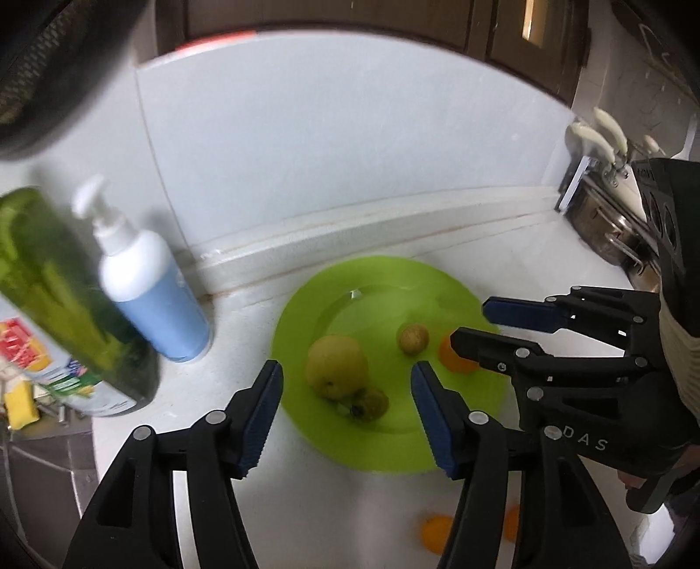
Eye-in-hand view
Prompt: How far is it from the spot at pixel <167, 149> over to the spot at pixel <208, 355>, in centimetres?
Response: Estimated: 19.3 centimetres.

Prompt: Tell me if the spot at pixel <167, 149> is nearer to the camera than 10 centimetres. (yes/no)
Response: no

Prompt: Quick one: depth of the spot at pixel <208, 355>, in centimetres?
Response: I'd say 23.5 centimetres.

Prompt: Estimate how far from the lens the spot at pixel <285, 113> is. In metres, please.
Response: Depth: 0.181 metres.

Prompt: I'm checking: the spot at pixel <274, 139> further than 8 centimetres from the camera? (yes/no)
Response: yes

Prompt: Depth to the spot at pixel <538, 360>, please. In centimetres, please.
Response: Looks like 9.4 centimetres.

